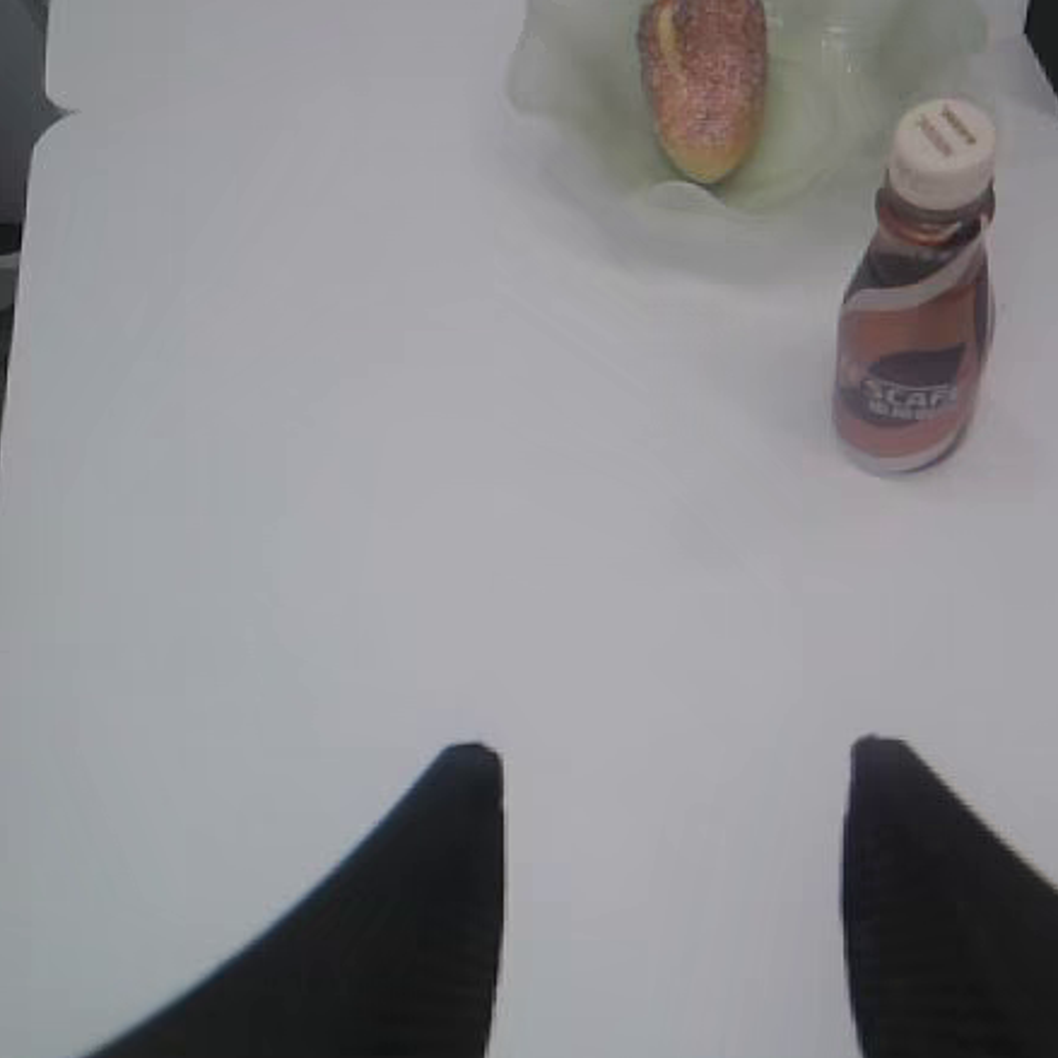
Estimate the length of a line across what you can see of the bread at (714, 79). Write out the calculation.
Real size ≈ 5.7 cm
Edges: (642, 79), (765, 79)
Apparent size = 765 − 642 = 123 px
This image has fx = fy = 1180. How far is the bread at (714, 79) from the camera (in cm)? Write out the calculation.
Distance from the camera = focal length × real size / apparent size = 1180 × 5.7 / 123 = 54.7 cm
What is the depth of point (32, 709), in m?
0.481
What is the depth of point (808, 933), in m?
0.409
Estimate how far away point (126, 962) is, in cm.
42.9
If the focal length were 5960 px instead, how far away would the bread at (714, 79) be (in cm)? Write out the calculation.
Distance from the camera = focal length × real size / apparent size = 5960 × 5.7 / 123 = 276.2 cm
